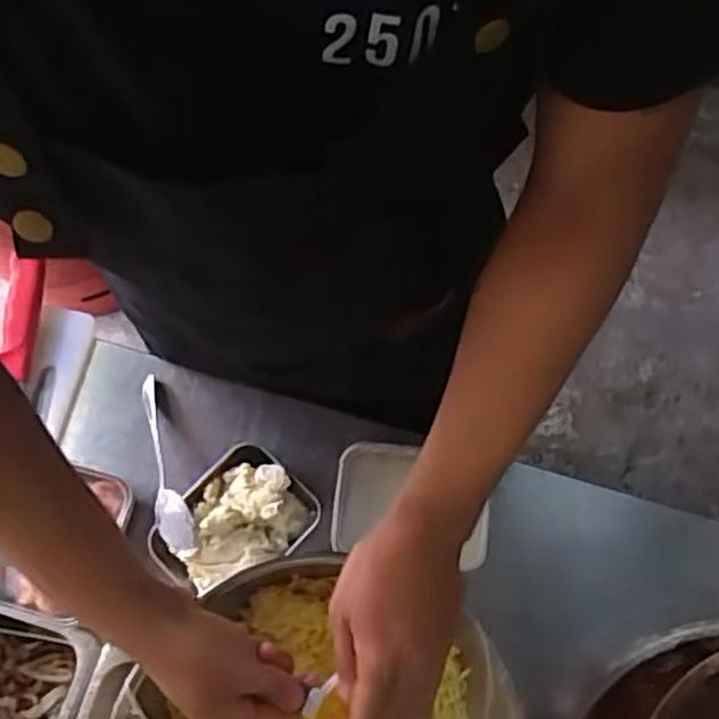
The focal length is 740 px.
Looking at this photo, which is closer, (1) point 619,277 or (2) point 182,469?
(1) point 619,277

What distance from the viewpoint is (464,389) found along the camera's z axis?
49.1cm

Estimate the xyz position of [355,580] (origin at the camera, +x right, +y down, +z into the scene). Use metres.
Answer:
(-0.002, 0.151, 0.502)

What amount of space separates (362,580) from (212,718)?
141 millimetres

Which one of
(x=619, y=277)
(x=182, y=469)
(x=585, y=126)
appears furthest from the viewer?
(x=182, y=469)

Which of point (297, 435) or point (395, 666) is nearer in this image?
point (395, 666)

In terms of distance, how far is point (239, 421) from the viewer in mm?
739

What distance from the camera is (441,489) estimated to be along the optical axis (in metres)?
0.496

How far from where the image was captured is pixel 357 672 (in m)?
0.493

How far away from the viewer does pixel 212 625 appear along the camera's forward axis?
1.640ft

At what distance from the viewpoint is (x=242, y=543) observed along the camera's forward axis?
0.637 metres

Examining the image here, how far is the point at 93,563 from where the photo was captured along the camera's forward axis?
47.5 cm

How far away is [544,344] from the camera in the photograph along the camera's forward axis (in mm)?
465

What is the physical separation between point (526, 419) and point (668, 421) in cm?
116.2

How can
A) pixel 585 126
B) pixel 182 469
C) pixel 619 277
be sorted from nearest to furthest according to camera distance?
pixel 585 126
pixel 619 277
pixel 182 469

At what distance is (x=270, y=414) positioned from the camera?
0.749 metres

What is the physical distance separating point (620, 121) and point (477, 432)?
209mm

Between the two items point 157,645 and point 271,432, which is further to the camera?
point 271,432

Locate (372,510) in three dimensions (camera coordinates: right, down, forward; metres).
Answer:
(0.012, 0.133, 0.649)

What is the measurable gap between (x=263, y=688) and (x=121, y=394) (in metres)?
0.358

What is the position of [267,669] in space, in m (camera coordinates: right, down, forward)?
(-0.064, 0.217, 0.517)

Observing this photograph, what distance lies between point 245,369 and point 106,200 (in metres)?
0.365

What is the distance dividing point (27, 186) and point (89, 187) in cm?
2.4
